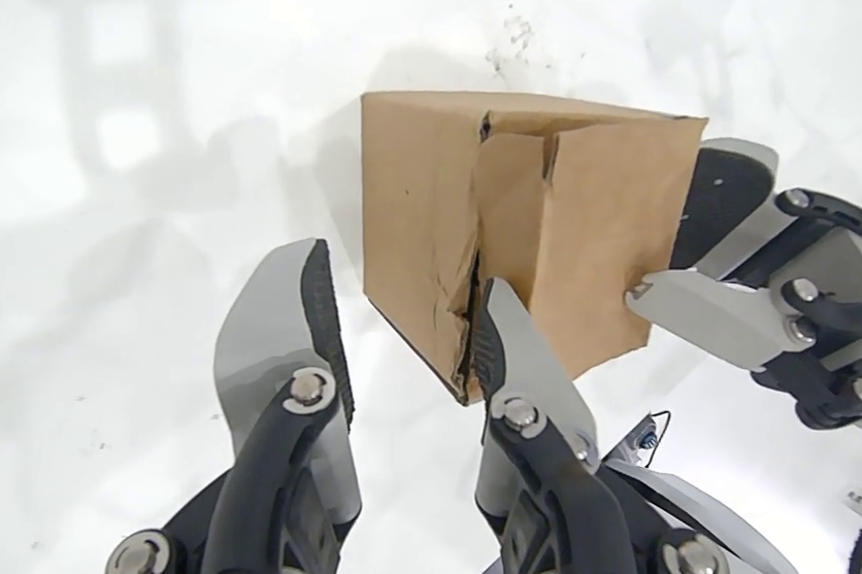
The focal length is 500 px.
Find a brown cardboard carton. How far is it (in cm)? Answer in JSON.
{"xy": [556, 197], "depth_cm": 12.0}
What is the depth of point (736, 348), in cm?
15.0
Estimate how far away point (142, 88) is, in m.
0.144
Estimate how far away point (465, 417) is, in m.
0.272
